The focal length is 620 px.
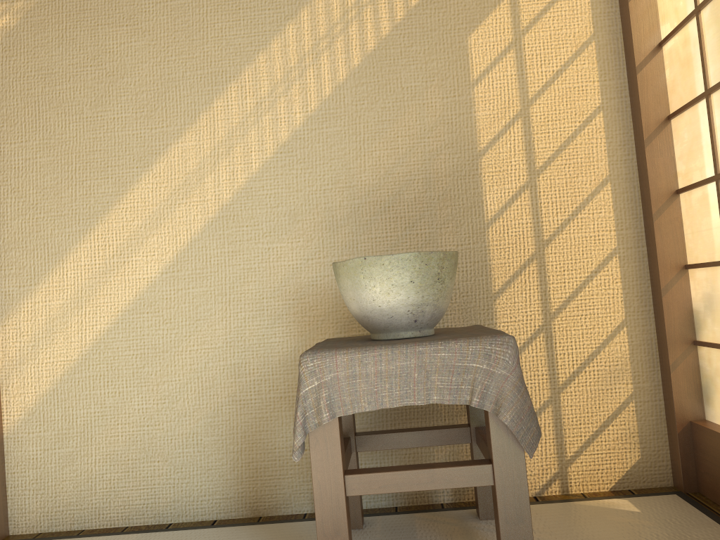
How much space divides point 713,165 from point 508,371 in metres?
0.95

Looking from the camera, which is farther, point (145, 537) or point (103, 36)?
point (103, 36)

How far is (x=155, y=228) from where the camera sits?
2233 millimetres

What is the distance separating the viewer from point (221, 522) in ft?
7.02

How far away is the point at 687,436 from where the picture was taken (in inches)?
79.9

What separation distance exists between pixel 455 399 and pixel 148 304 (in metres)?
1.24

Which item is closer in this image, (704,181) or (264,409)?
(704,181)

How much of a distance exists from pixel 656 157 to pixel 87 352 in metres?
2.08

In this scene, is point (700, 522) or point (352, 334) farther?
point (352, 334)

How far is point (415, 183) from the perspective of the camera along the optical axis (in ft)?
7.19

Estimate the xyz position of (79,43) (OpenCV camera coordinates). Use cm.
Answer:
(-103, -83, 228)

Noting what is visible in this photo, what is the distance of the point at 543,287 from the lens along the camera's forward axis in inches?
84.6

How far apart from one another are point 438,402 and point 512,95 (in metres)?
1.21

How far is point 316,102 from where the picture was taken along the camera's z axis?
7.29ft

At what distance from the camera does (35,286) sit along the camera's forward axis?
2.25m

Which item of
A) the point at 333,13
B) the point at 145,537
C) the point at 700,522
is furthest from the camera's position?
the point at 333,13

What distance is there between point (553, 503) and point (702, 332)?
726 millimetres

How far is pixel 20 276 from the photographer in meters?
2.25

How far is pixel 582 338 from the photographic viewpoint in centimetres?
213

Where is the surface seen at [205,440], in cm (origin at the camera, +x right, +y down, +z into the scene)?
(-54, 60, 219)

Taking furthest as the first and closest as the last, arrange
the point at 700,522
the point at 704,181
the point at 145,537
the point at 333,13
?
the point at 333,13 → the point at 145,537 → the point at 704,181 → the point at 700,522

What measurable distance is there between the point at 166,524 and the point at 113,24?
1801 mm

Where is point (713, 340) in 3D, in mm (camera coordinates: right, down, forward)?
(1094, 219, 1931)
